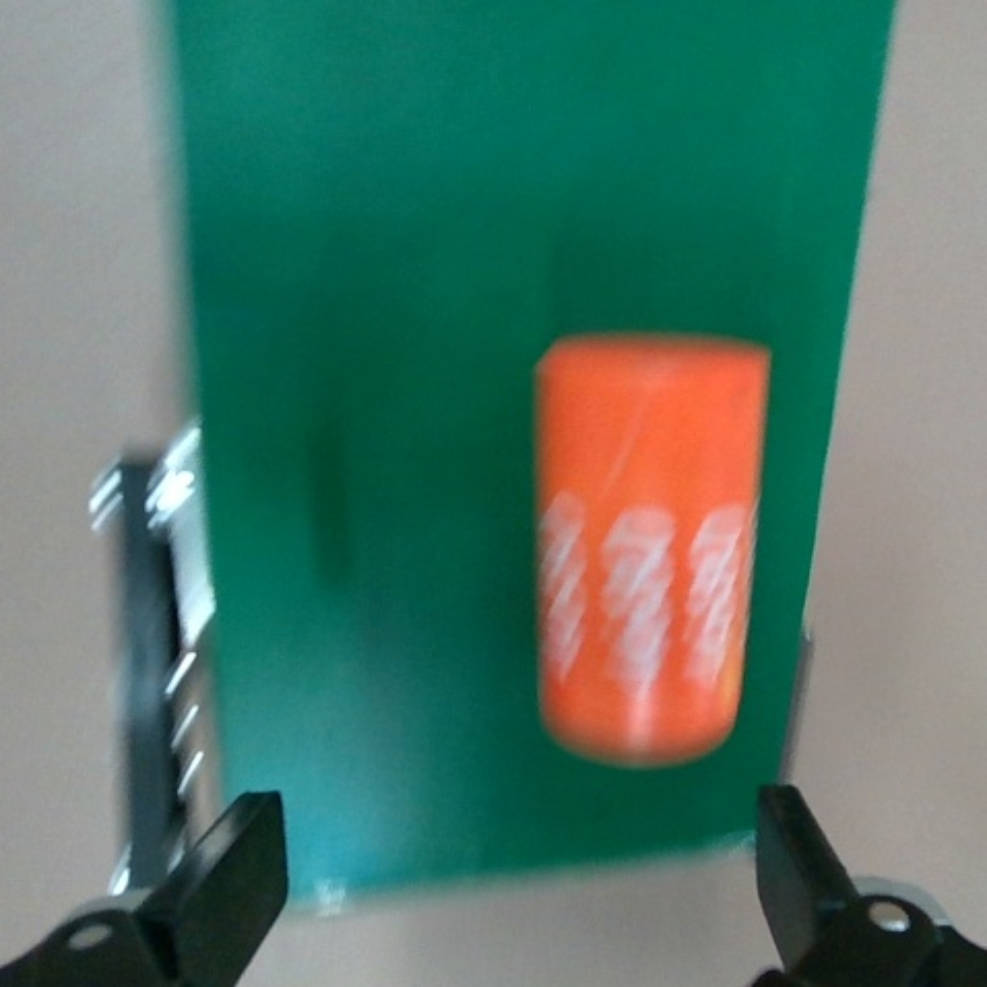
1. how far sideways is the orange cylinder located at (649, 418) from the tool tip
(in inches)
right by 1.0
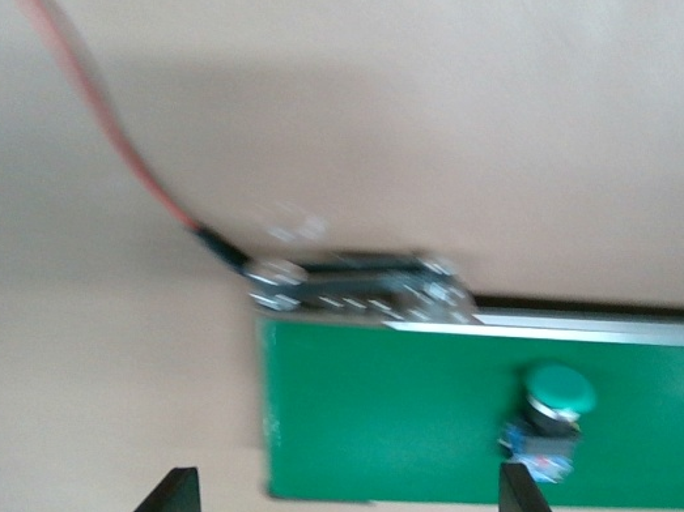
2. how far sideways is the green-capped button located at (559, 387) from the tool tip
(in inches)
right by 4.7
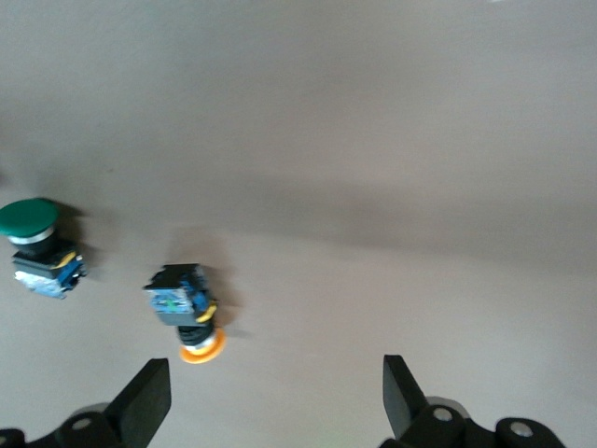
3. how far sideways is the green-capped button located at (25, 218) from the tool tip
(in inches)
left by 7.4
